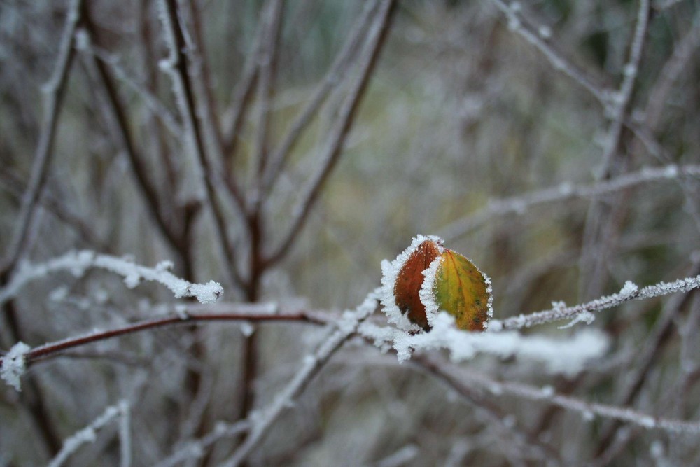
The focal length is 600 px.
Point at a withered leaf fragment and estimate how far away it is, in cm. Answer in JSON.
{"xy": [415, 283], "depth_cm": 17.3}
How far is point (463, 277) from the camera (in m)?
0.165
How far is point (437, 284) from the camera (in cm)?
16.5
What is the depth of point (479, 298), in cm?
16.7
